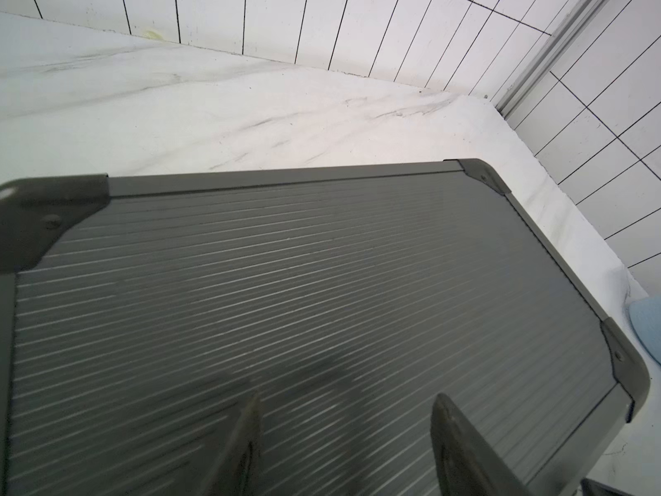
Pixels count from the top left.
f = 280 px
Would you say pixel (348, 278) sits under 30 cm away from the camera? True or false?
true

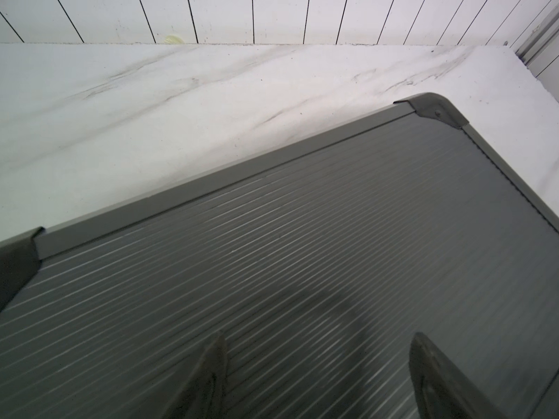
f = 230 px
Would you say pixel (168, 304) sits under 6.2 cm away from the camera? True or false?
false

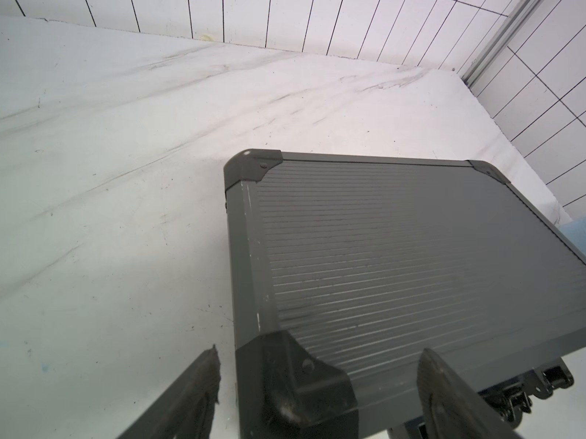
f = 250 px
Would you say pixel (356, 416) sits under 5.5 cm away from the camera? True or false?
false

